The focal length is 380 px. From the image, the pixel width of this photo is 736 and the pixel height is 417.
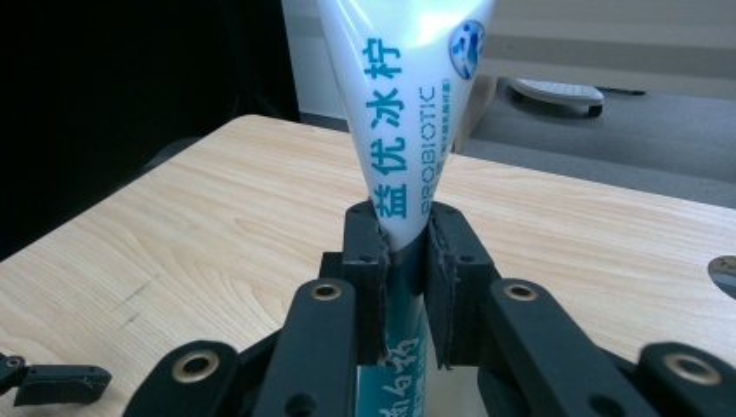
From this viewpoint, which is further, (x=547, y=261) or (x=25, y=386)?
(x=547, y=261)

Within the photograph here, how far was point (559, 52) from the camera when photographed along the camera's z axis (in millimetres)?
1170

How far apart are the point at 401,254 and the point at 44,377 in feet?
0.757

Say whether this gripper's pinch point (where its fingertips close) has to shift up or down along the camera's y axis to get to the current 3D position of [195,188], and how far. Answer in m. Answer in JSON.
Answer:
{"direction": "up", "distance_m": 0.027}

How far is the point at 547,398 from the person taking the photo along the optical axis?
0.049 m

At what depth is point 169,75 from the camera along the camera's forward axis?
4.683 ft

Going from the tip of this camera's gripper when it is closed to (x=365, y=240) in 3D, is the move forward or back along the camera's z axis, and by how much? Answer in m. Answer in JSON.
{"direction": "back", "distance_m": 0.029}

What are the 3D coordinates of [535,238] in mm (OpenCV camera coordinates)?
(136, 25, 304)

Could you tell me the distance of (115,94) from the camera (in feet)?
4.251

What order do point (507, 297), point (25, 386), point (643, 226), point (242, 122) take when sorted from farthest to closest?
point (242, 122), point (643, 226), point (25, 386), point (507, 297)

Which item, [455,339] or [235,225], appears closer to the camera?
[455,339]

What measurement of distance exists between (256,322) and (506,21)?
1263 millimetres

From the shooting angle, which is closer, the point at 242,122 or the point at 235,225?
the point at 235,225

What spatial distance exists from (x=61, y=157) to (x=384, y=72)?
5.043 ft

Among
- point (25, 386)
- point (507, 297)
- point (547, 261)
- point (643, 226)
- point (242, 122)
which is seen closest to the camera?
point (507, 297)

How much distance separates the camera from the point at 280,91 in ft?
4.965

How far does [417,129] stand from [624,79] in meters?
1.346

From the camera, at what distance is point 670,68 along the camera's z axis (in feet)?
3.464

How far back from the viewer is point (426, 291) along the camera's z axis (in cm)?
9.5

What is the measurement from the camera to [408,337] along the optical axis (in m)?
0.098

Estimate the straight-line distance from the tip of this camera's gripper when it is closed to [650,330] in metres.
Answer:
0.221

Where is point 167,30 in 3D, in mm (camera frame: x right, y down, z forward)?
(-728, -648, 1365)

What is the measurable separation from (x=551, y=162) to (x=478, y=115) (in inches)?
16.64

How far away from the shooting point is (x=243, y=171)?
41.9 cm

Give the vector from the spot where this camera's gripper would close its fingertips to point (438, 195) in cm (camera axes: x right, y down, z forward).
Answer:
(5.8, -1.8, 24.4)

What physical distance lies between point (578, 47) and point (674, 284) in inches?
43.84

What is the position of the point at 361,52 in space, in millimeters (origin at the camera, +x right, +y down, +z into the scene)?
(-1, -31, 74)
